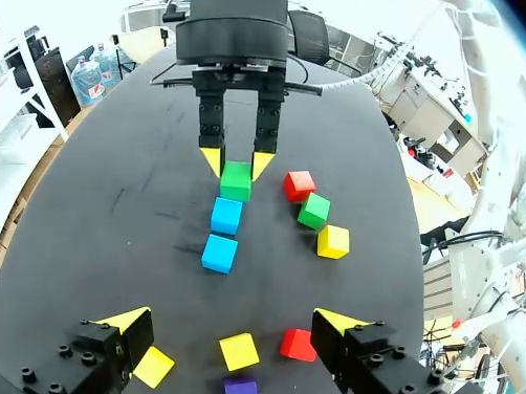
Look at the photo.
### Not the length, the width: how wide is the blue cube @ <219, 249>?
1.2 inches

